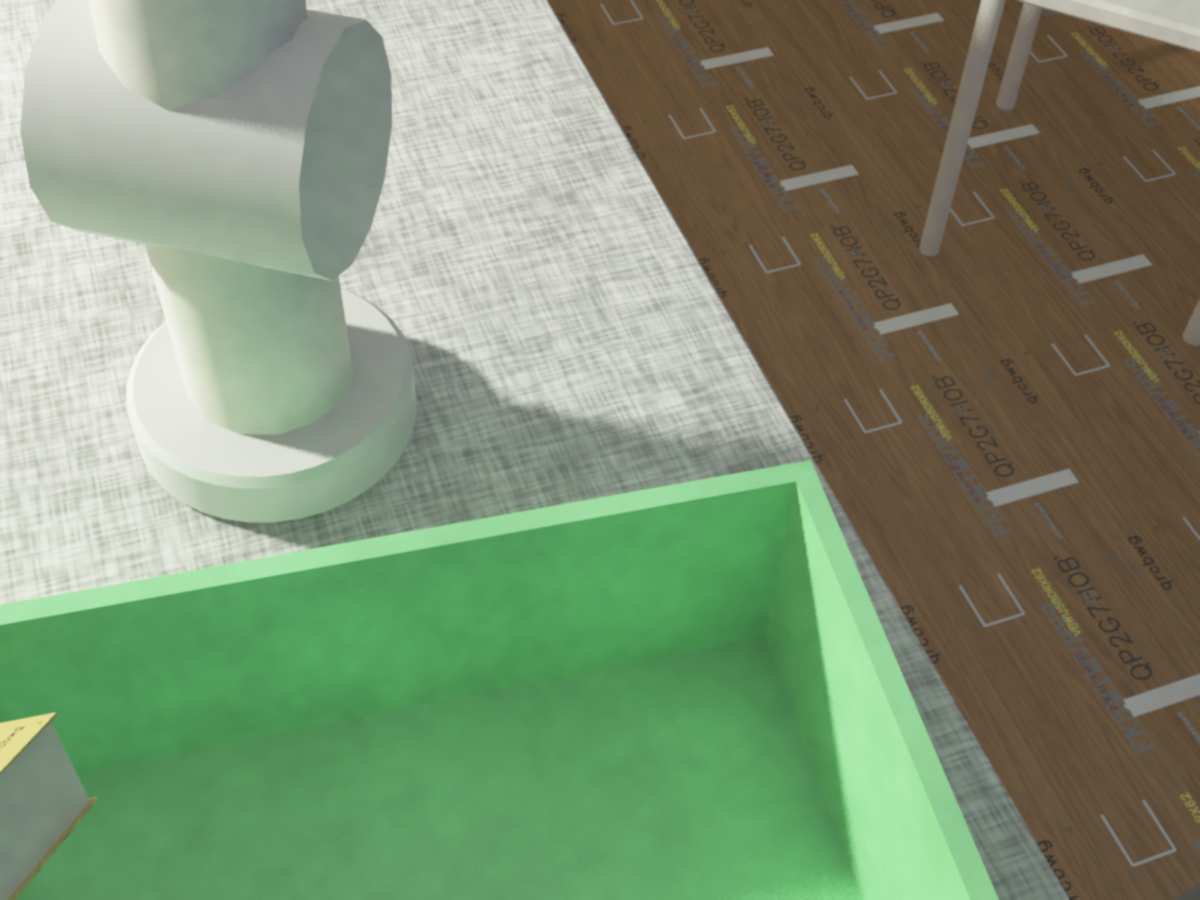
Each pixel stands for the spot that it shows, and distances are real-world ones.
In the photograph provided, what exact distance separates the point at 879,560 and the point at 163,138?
1.348m

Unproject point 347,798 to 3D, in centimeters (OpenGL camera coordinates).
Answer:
(-10.9, -15.0, -65.0)

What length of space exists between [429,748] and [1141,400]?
155.7 centimetres

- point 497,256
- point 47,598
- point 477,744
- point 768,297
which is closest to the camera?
point 47,598

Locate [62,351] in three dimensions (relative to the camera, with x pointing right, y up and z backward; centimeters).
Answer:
(-29.1, 5.3, -81.7)

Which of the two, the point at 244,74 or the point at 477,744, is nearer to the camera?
the point at 244,74

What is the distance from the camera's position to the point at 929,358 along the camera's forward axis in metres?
2.033

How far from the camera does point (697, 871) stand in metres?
0.632

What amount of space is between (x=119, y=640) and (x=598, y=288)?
1.205ft

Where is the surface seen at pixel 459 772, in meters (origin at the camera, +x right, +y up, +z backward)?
(-0.061, -0.141, -0.659)

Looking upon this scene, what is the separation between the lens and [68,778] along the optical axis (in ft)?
1.611

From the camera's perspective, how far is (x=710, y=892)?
626mm

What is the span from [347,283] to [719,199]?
143.7 cm

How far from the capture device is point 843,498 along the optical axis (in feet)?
6.154

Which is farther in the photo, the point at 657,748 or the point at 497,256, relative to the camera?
the point at 497,256

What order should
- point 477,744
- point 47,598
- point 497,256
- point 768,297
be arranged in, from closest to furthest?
1. point 47,598
2. point 477,744
3. point 497,256
4. point 768,297

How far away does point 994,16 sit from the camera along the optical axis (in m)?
1.855

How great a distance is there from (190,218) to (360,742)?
238mm

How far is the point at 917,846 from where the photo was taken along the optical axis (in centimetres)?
54.7

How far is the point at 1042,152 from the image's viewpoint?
2.317m

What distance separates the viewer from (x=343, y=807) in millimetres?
647

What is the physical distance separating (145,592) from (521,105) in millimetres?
491
